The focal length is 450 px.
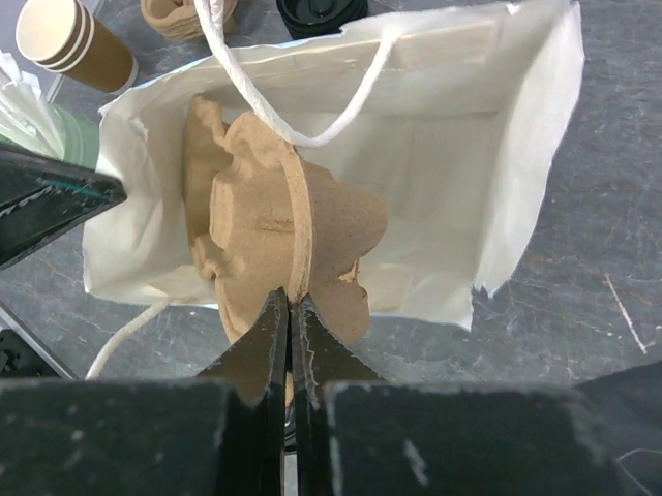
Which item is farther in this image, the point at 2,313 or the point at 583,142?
the point at 2,313

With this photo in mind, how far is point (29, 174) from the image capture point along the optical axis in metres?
0.207

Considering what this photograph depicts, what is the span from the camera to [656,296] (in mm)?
388

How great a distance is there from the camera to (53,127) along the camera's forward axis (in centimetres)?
38.0

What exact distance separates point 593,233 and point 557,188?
4.9 centimetres

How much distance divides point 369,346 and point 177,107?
0.299m

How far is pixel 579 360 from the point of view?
397mm

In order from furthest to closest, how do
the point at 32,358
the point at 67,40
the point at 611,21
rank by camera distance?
1. the point at 32,358
2. the point at 67,40
3. the point at 611,21

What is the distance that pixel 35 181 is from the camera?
210mm

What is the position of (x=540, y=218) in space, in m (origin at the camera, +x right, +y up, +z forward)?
(0.188, 0.027, 0.418)

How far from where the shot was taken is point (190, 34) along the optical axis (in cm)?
49.7

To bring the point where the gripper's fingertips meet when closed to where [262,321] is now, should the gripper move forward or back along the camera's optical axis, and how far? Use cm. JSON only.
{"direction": "back", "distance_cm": 3.8}

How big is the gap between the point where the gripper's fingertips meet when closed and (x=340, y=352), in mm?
59

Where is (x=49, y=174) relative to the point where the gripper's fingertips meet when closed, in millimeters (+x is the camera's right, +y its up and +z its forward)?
(-128, 54, 64)

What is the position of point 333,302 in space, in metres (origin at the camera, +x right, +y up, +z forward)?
(0.001, -0.019, 0.160)

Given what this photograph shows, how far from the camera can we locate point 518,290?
0.416 meters

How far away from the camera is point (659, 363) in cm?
38.0

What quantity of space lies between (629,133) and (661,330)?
0.168 metres

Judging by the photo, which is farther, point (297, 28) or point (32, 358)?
point (32, 358)

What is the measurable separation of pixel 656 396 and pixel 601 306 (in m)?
0.076

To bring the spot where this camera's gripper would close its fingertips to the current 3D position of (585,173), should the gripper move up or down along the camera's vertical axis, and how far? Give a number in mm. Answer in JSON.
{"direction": "up", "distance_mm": 84}

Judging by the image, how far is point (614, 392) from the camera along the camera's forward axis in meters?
0.376

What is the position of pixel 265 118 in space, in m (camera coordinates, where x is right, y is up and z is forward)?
(-0.023, 0.045, 0.155)

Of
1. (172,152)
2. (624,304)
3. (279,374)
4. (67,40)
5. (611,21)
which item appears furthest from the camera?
(67,40)

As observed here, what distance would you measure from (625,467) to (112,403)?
0.450 m

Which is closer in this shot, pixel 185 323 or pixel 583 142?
pixel 583 142

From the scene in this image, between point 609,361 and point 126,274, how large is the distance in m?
0.386
